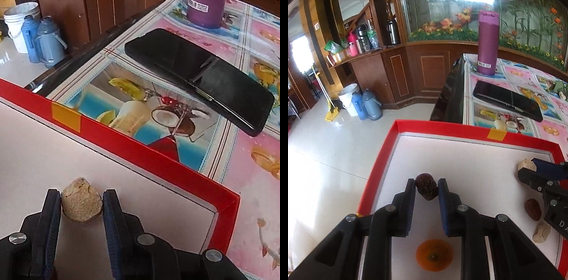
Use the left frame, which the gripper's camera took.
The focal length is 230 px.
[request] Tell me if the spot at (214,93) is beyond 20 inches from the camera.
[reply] no
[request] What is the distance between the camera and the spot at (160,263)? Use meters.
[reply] 0.07 meters, roughly.
